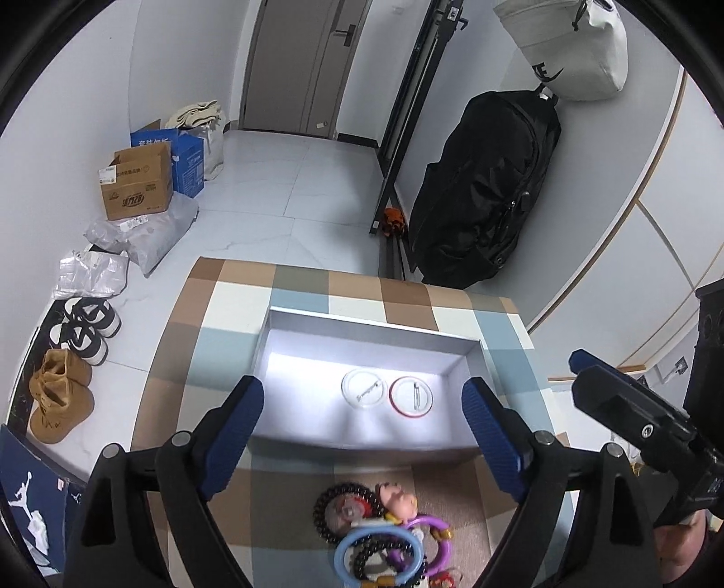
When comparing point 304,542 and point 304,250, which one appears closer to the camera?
point 304,542

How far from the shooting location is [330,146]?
1.86 meters

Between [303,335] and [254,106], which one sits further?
[254,106]

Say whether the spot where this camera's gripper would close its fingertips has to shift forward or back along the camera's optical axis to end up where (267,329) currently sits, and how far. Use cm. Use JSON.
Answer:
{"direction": "forward", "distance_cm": 6.2}

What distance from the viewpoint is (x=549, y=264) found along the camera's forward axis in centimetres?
40.3

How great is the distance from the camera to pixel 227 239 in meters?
0.92

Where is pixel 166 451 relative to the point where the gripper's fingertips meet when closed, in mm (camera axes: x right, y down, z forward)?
(-55, 6, -73)

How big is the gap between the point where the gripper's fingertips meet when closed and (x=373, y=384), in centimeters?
10.9

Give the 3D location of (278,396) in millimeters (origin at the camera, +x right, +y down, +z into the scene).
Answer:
(-65, 70, 206)

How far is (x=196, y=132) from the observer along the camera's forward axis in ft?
2.93

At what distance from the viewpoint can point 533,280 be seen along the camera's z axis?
44.1cm

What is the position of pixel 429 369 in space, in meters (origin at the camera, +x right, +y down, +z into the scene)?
(0.063, 0.057, 0.250)

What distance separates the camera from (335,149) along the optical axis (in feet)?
6.06

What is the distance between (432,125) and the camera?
0.93 m

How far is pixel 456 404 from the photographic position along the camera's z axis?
0.23m

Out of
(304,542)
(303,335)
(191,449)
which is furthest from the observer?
(303,335)

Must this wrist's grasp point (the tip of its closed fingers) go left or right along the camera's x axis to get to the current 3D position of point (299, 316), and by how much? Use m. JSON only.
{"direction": "left", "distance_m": 0.044}

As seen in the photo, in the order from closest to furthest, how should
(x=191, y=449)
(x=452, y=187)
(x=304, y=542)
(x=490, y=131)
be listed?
(x=191, y=449), (x=304, y=542), (x=490, y=131), (x=452, y=187)

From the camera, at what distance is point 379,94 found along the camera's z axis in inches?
67.60

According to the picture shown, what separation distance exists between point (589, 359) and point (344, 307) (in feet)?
0.76

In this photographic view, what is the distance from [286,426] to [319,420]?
26mm

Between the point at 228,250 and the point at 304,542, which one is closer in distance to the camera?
the point at 304,542

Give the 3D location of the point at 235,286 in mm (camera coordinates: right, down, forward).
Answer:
(-131, -22, 268)

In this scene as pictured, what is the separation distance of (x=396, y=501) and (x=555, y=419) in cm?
22.1

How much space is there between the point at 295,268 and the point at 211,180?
125.5 centimetres

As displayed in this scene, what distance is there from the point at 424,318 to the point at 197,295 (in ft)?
0.81

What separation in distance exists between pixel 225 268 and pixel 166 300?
0.58 m
